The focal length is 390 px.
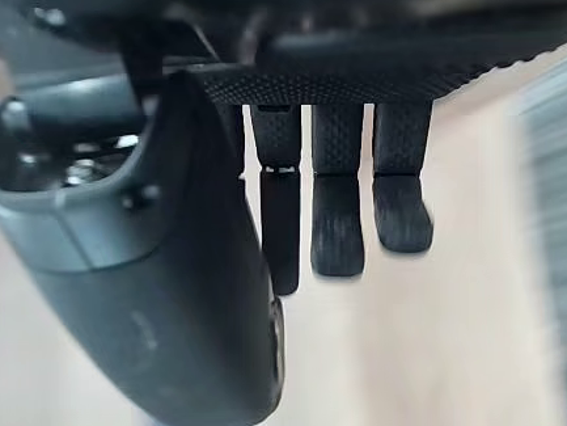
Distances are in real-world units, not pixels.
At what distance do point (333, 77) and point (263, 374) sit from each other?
5.5 cm

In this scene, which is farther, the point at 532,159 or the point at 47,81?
the point at 532,159

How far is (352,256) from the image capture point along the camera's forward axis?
0.13 m

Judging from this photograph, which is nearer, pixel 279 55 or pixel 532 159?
pixel 279 55

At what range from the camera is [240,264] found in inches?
2.35

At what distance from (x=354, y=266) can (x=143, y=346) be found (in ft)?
0.29

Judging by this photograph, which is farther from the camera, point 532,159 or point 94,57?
point 532,159

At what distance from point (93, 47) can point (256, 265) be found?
0.04 m

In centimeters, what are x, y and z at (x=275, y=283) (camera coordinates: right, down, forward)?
(-0.2, 2.2, 12.5)

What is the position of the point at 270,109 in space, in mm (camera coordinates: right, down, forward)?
(-4, -32, 123)

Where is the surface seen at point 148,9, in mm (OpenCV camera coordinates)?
(-15, -23, 47)

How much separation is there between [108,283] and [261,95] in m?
0.05

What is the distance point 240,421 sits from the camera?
74 millimetres

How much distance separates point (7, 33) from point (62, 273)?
27mm

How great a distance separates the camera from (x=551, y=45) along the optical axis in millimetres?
58

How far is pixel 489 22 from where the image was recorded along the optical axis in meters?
0.05

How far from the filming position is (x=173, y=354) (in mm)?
54

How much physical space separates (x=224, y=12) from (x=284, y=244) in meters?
0.09

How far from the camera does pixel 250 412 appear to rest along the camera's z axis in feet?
0.24

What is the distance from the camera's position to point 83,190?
42 millimetres

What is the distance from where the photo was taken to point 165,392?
0.06 meters
